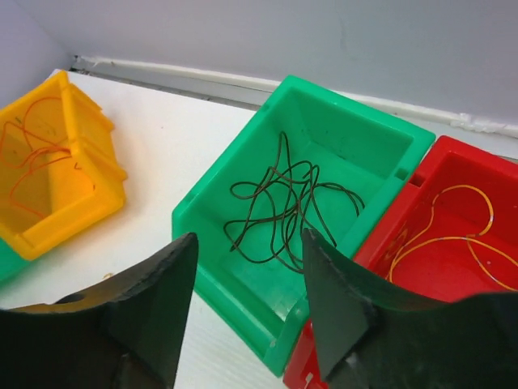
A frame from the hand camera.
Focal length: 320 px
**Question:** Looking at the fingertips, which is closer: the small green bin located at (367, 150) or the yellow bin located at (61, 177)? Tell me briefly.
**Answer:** My pick is the small green bin.

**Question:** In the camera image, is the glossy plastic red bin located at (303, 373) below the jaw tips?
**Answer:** Yes.

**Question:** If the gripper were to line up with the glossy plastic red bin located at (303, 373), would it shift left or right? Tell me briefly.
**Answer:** The answer is right.

